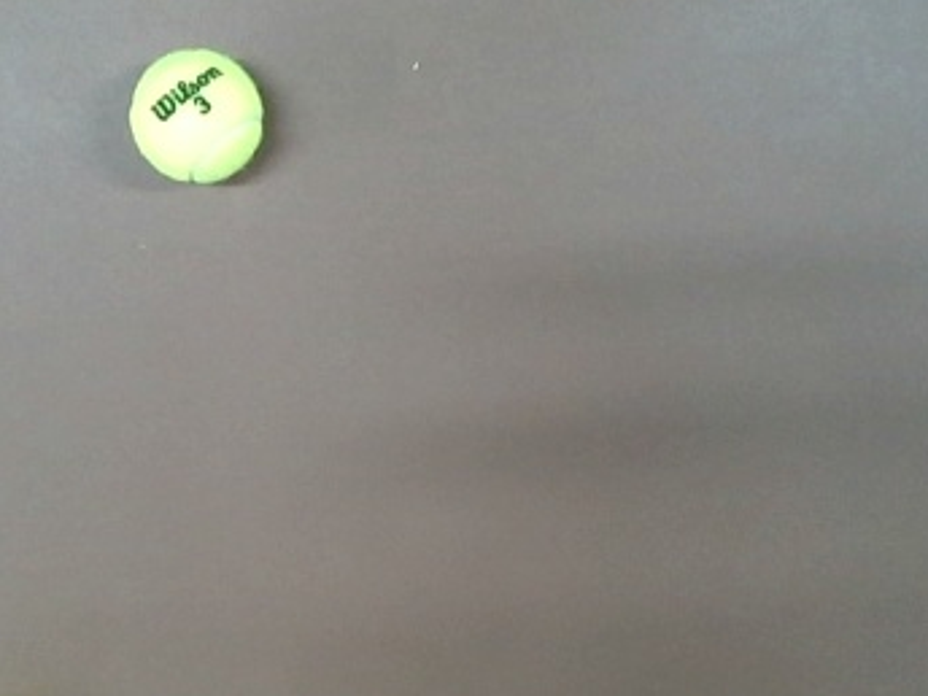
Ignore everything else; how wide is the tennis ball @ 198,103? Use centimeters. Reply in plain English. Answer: I'd say 6.7 cm.
